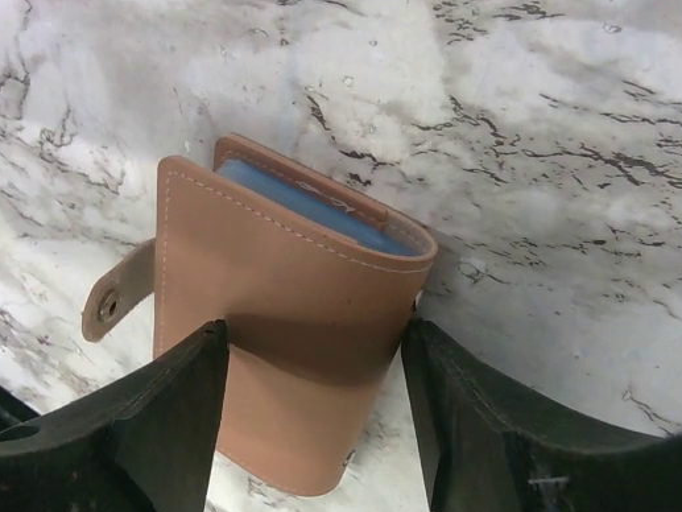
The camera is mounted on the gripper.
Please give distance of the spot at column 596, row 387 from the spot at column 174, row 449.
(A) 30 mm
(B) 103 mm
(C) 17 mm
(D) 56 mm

B

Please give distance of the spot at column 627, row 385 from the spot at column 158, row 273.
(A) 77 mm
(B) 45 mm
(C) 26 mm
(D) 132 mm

D

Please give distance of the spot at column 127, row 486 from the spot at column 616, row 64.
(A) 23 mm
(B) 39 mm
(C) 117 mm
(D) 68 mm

C

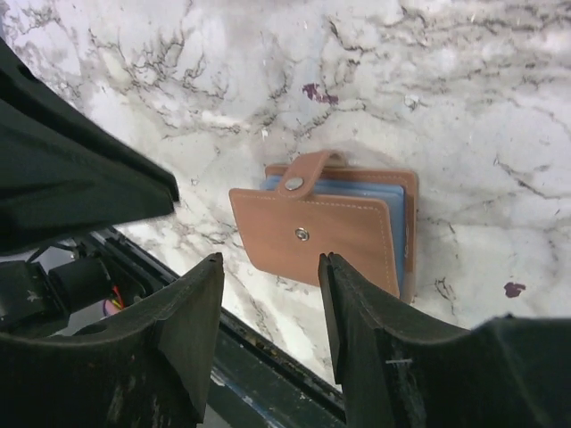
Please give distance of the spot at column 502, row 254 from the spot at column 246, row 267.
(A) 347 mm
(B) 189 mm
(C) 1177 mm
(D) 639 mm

B

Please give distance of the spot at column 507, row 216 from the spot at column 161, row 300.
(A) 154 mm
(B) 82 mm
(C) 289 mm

A

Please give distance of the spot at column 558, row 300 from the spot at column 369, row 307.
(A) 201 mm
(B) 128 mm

B

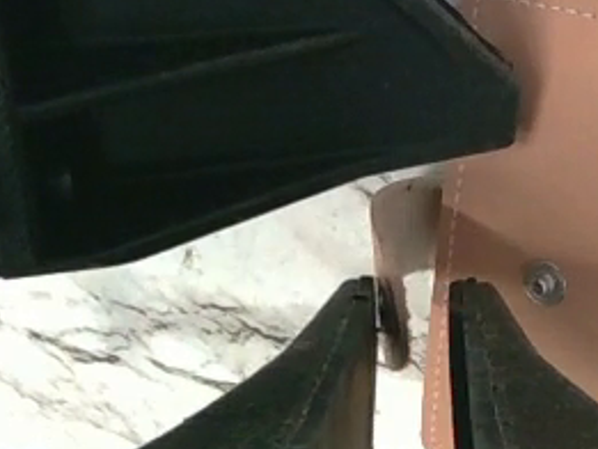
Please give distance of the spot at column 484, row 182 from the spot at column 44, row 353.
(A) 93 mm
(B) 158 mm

B

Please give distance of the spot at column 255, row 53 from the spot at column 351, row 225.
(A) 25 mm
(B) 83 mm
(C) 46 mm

B

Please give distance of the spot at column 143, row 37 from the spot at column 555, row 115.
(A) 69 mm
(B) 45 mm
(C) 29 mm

A

